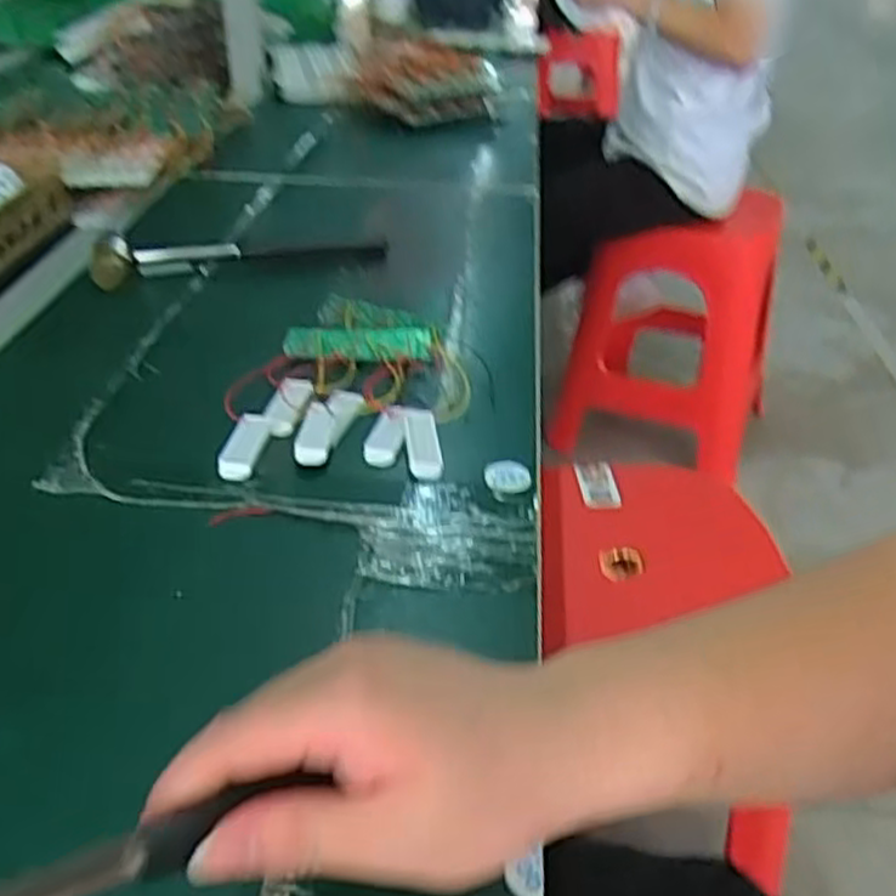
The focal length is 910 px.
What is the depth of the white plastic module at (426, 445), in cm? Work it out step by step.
Edges: (418, 409), (428, 482)
Real span across the line of sight: about 4.7 cm
Apparent span = sqrt((428 - 418)^2 + (482 - 409)^2) = 74 px
Depth = focal length * real span / apparent span = 910 * 4.7 / 74 = 57.8 cm
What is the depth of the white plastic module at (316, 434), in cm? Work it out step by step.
Edges: (316, 401), (310, 468)
Real span across the line of sight: about 4.2 cm
Apparent span = sqrt((316 - 310)^2 + (468 - 401)^2) = 67 px
Depth = focal length * real span / apparent span = 910 * 4.2 / 67 = 57.0 cm
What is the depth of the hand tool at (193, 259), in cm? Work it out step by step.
Edges: (90, 257), (382, 257)
Real span across the line of sight: about 25.3 cm
Apparent span = 382 - 90 = 292 px
Depth = focal length * real span / apparent span = 910 * 25.3 / 292 = 78.8 cm
